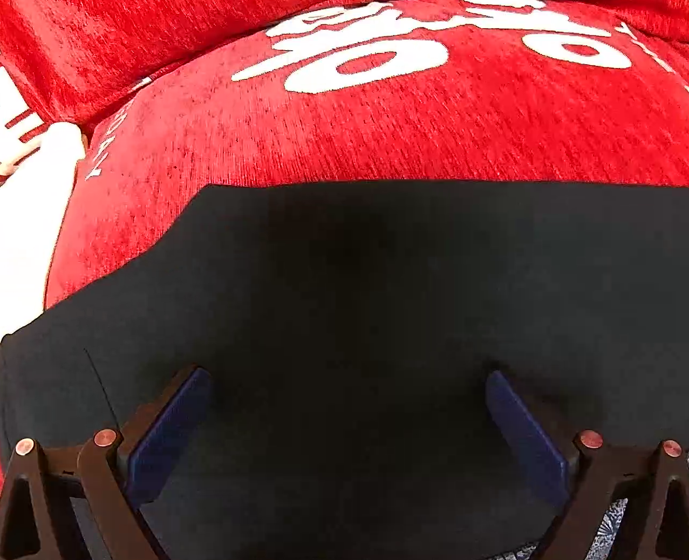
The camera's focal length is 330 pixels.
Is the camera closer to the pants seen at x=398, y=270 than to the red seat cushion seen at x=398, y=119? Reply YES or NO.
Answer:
YES.
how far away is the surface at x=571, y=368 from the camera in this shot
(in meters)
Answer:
Looks like 0.100 meters.
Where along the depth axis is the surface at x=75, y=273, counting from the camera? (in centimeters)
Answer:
Roughly 16.8 centimeters from the viewpoint.
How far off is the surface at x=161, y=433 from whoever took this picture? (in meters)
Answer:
0.075 meters or so.
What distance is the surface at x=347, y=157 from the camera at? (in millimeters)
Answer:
I'd say 151 millimeters.
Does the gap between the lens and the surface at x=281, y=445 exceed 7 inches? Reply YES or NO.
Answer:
NO.
